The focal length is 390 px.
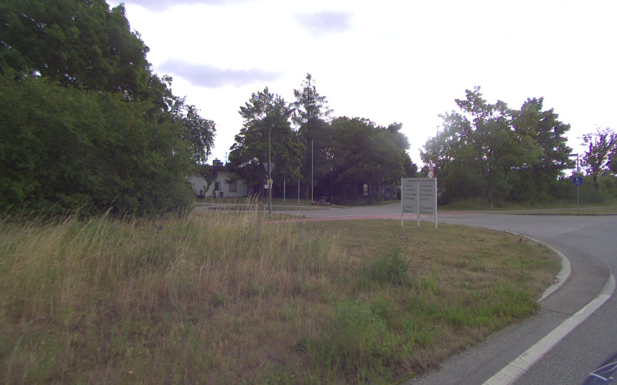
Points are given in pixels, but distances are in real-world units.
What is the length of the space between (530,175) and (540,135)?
3669 mm

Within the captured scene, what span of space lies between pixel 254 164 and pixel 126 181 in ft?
72.0

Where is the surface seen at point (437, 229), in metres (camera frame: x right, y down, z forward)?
(4.26, 1.18, 13.00)

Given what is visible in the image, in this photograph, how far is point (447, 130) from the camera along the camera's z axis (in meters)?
34.6

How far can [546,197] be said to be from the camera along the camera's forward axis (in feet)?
121

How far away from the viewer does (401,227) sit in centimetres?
1384

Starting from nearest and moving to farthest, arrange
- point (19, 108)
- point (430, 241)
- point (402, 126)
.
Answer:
point (430, 241) → point (19, 108) → point (402, 126)

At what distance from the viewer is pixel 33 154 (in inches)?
381

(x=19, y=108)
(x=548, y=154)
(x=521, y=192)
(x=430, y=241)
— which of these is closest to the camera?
(x=430, y=241)

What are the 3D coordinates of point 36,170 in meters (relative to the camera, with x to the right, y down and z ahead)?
(-7.67, -0.59, 10.55)

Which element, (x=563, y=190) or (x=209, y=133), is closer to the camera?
(x=209, y=133)

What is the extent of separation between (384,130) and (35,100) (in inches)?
2216

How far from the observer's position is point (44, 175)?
11.3 meters

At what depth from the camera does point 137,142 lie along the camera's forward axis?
11646 mm

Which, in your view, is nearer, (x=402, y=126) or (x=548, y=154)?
(x=548, y=154)

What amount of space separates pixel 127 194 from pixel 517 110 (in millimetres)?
29437

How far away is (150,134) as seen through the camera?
11.9m

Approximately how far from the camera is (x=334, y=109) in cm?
4638

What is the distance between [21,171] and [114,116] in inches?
114

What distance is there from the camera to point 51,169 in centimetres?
1028

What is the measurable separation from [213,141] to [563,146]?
31.6m

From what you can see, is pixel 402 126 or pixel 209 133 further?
pixel 402 126

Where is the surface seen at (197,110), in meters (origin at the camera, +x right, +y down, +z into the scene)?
(-6.22, -4.42, 21.18)
